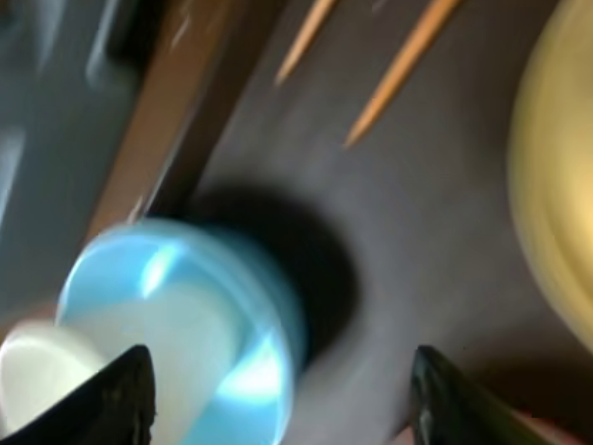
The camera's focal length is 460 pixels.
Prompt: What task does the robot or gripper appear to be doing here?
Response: Handling tableware on a table

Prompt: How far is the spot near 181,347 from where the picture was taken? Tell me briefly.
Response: Somewhere near 19.8cm.

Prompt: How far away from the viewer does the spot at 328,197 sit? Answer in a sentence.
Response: It's 20.5cm away.

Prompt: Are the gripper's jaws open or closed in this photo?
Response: The gripper is open, with a wide gap between its two dark jaws.

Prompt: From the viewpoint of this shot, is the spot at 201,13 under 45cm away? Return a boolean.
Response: true

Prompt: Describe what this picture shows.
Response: A blurry close-up shows two dark gripper jaws over a dark surface with a light blue cup-like container holding something white, two pointed wooden sticks, and part of a round yellowish object.

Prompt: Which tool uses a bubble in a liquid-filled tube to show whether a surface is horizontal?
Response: A spirit level uses a bubble to show whether a surface is horizontal.

